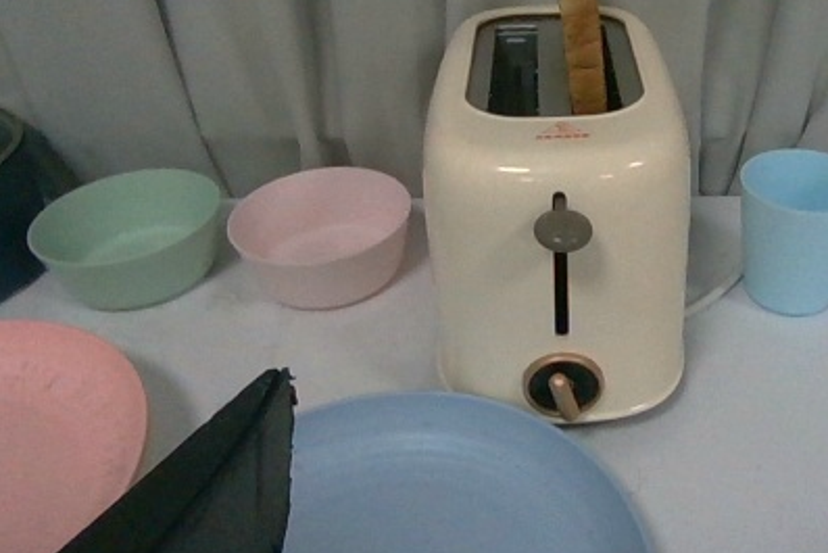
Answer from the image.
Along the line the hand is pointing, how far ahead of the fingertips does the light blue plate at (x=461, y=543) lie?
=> 16.8 cm
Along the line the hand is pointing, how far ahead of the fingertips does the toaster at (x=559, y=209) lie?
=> 22.8 cm
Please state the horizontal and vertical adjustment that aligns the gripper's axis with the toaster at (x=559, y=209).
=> 0.4 cm right, 11.7 cm down
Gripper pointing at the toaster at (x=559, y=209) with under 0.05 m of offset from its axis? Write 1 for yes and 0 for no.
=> 0
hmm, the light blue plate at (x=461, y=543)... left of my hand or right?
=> left
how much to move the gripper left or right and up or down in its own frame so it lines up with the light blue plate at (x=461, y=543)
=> 4.0 cm left, 25.8 cm down
